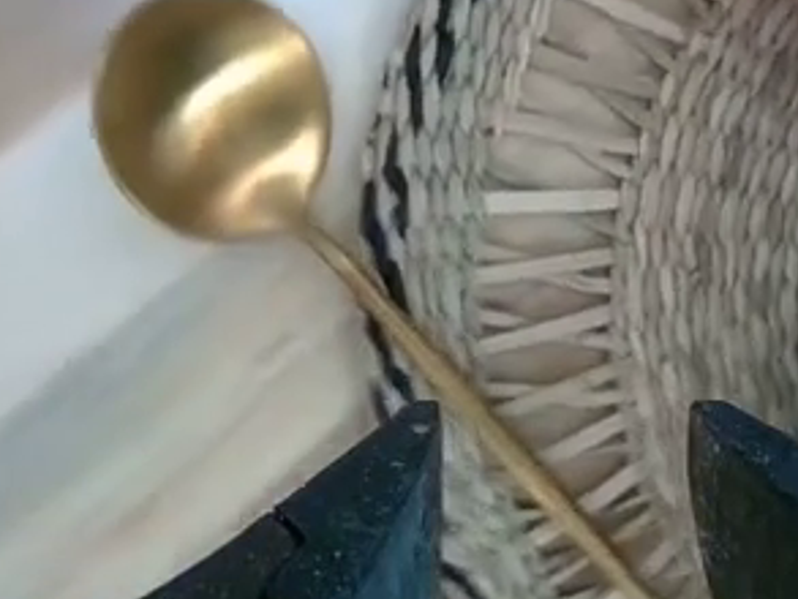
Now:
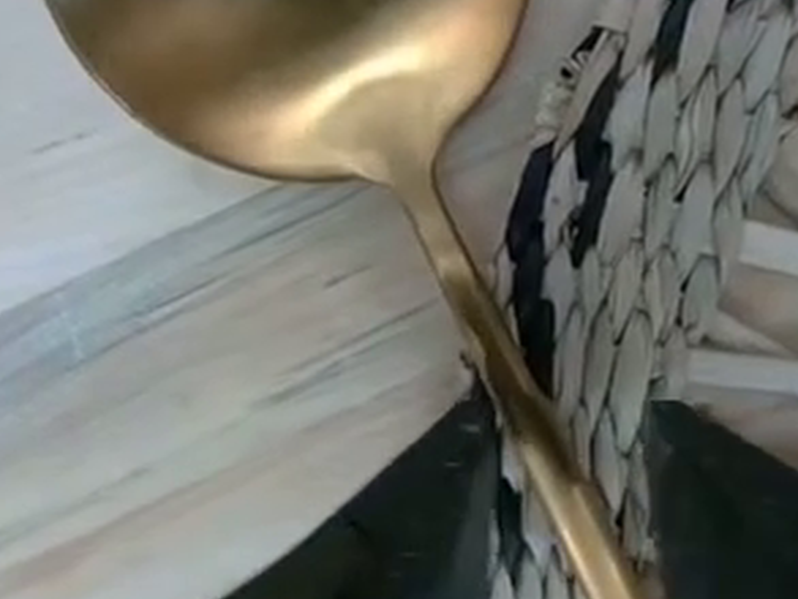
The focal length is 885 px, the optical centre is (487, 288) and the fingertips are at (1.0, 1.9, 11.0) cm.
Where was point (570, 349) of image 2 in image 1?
[413, 284]
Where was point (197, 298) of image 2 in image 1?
[196, 318]
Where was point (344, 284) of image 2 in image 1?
[277, 289]
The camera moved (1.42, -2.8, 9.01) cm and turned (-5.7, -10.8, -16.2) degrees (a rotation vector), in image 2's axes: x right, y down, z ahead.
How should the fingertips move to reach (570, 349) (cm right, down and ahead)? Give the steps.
Same point in image 1: (413, 284)
Lens distortion: small
Corrected for the turn = (413, 284) rotated by (5.7, 10.8, 16.2) degrees = (595, 199)
Shift in y = 199 − 349 = -150 px
Pixels from centre = 199 − 288 = -89 px
Depth = (focal length × move down − pixels from centre × move ahead) ÷ shift = (885 × (-2.8) − (-89) × 9.01) ÷ (-150) = (-2478 − (-801.89)) ÷ (-150) = -1676.11 ÷ (-150) = 11.2 cm
Right of the camera = (x − centre x) × depth ÷ focal length = (570 − 487) × 11.2 ÷ 885 = 1.1 cm
Down from the camera = (y − centre y) × depth ÷ focal length = (349 − 288) × 11.2 ÷ 885 = 0.8 cm
Offset = (right, down, depth) − fingertips = (1.1, 0.8, 11.2) − (1.0, 1.9, 11.0) = (0.1, -1.1, 0.2) cm
Would the fingertips close on that exact spot? maybe
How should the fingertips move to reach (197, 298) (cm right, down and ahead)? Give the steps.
Same point in image 1: (196, 318)
Lens distortion: small
Corrected for the turn = (196, 318) rotated by (5.7, 10.8, 16.2) degrees = (384, 175)
Shift in x = 384 − 197 = 187 px
Pixels from centre = 384 − 487 = -103 px
Depth = (focal length × move right − pixels from centre × move ahead) ÷ shift = (885 × 1.42 − (-103) × 9.01) ÷ 187 = (1256.7 − (-928.03)) ÷ 187 = 2184.73 ÷ 187 = 11.7 cm
Right of the camera = (x − centre x) × depth ÷ focal length = (197 − 487) × 11.7 ÷ 885 = -3.8 cm
Down from the camera = (y − centre y) × depth ÷ focal length = (298 − 288) × 11.7 ÷ 885 = 0.1 cm
Offset = (right, down, depth) − fingertips = (-3.8, 0.1, 11.7) − (1.0, 1.9, 11.0) = (-4.8, -1.8, 0.7) cm
Would the fingertips close on that exact spot? maybe
